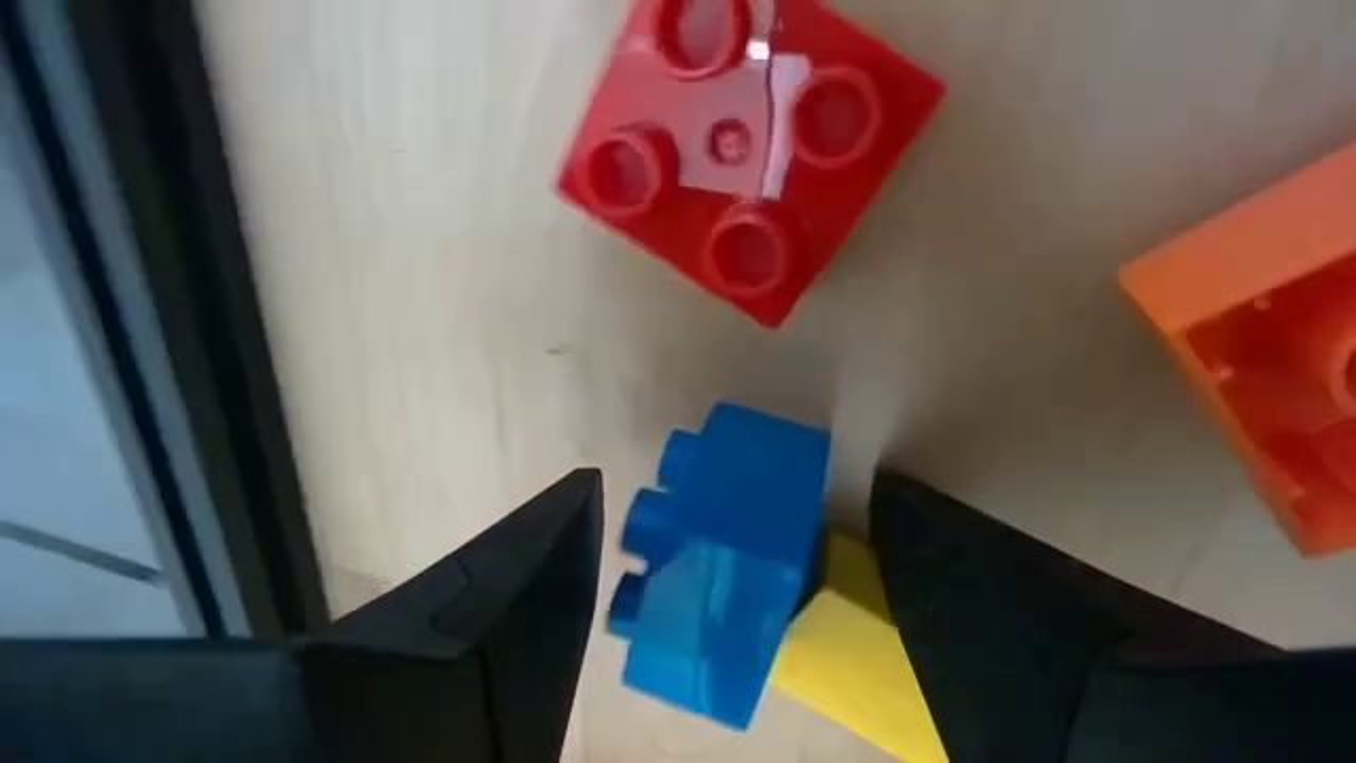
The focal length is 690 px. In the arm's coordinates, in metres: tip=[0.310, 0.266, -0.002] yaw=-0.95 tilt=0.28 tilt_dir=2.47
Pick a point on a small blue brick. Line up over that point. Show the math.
Small blue brick: at (721, 556)
Spot straight below the gripper: (747, 507)
Error right in the picture ≈ 0.000 m
Error up in the picture ≈ 0.007 m, after correcting for the viewing angle (in raw pixels, the point is below the landing spot)
Picture right, in the arm's axes = (cos(yaw), sin(yaw)) = (cos(-0.95), sin(-0.95)) = (0.582, -0.813)
Picture up, in the arm's axes = (-sin(yaw), cos(yaw)) = (0.813, 0.582)
Move = error right · picture right + error up · picture up = 0.000 · (0.582, -0.813) + 0.007 · (0.813, 0.582) = (0.006, 0.004) m
New position = tip + move = (0.310, 0.266) + (0.006, 0.004) = (0.316, 0.270) m
Length of the move = √(0.006² + 0.004²) = 0.007 m
Lined up before the move (within 0.02 m)? 0.007 < 0.02, so yes
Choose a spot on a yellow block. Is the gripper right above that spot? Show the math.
Yellow block: at (848, 649)
Spot straight below the gripper: (747, 507)
Error right in the picture ≈ 0.018 m
Error up in the picture ≈ -0.015 m
Picture right, in the arm's axes = (cos(yaw), sin(yaw)) = (cos(-0.95), sin(-0.95)) = (0.582, -0.813)
Picture up, in the arm's axes = (-sin(yaw), cos(yaw)) = (0.813, 0.582)
Move = error right · picture right + error up · picture up = 0.018 · (0.582, -0.813) + (-0.015) · (0.813, 0.582) = (-0.002, -0.023) m
New position = tip + move = (0.310, 0.266) + (-0.002, -0.023) = (0.308, 0.243) m
Length of the move = √((-0.002)² + (-0.023)²) = 0.023 m
Lined up (within 0.02 m)? 0.023 ≥ 0.02, so no
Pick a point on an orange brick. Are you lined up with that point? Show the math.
Orange brick: at (1259, 329)
Spot straight below the gripper: (747, 507)
Error right in the picture ≈ 0.051 m
Error up in the picture ≈ 0.041 m
Picture right, in the arm's axes = (cos(yaw), sin(yaw)) = (cos(-0.95), sin(-0.95)) = (0.582, -0.813)
Picture up, in the arm's axes = (-sin(yaw), cos(yaw)) = (0.813, 0.582)
Move = error right · picture right + error up · picture up = 0.051 · (0.582, -0.813) + 0.041 · (0.813, 0.582) = (0.063, -0.018) m
New position = tip + move = (0.310, 0.266) + (0.063, -0.018) = (0.373, 0.248) m
Length of the move = √(0.063² + (-0.018)²) = 0.066 m
Lined up (within 0.02 m)? 0.066 ≥ 0.02, so no
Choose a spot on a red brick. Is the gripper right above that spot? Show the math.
Red brick: at (748, 130)
Spot straight below the gripper: (747, 507)
Error right in the picture ≈ 0.000 m
Error up in the picture ≈ 0.057 m
Picture right, in the arm's axes = (cos(yaw), sin(yaw)) = (cos(-0.95), sin(-0.95)) = (0.582, -0.813)
Picture up, in the arm's axes = (-sin(yaw), cos(yaw)) = (0.813, 0.582)
Move = error right · picture right + error up · picture up = 0.000 · (0.582, -0.813) + 0.057 · (0.813, 0.582) = (0.046, 0.033) m
New position = tip + move = (0.310, 0.266) + (0.046, 0.033) = (0.356, 0.299) m
Length of the move = √(0.046² + 0.033²) = 0.057 m
Lined up (within 0.02 m)? 0.057 ≥ 0.02, so no
